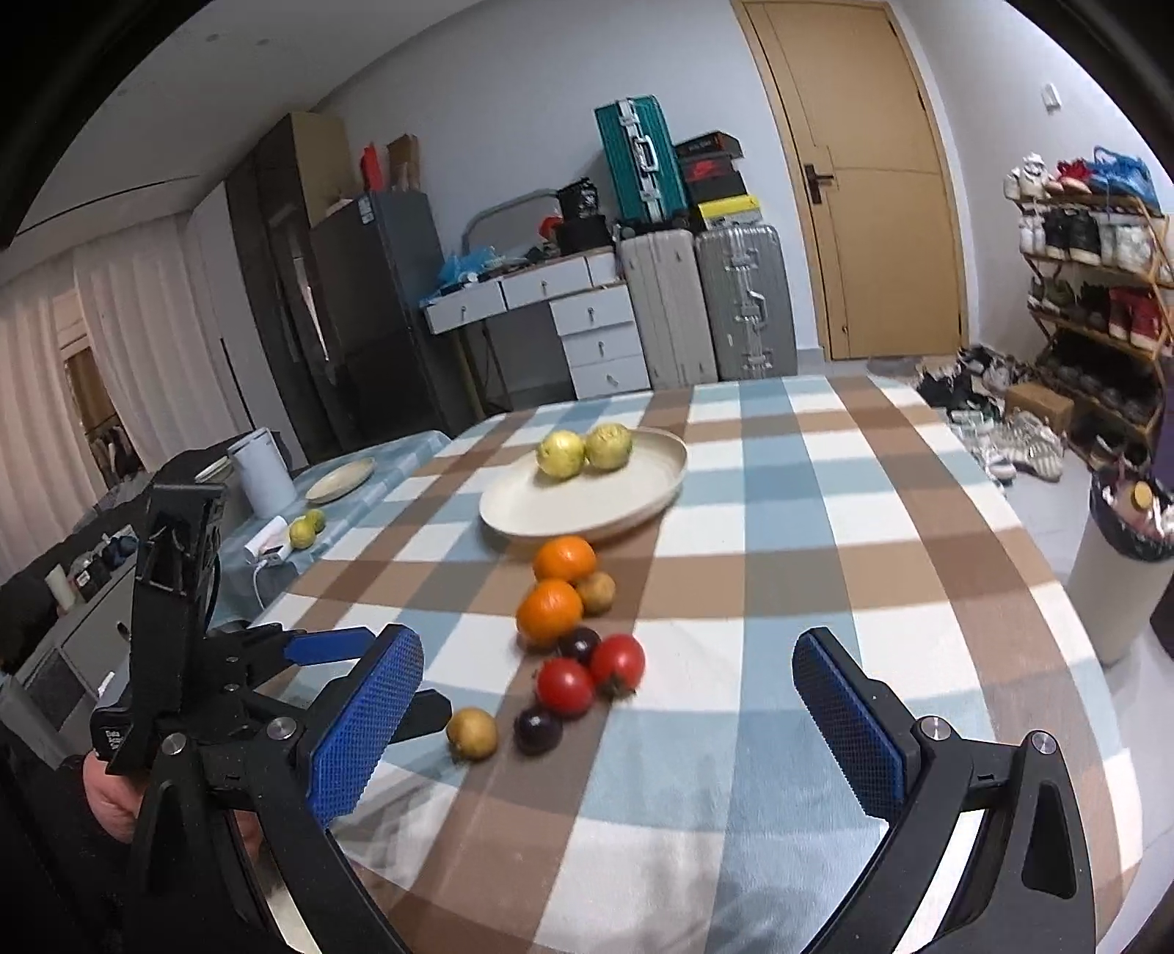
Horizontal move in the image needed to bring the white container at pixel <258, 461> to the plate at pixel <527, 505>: right.
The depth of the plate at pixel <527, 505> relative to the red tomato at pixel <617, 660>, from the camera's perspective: farther.
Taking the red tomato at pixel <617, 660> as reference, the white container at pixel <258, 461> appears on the left side in the photo.
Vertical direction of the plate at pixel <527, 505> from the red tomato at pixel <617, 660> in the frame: up
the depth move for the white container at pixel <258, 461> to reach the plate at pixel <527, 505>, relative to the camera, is closer
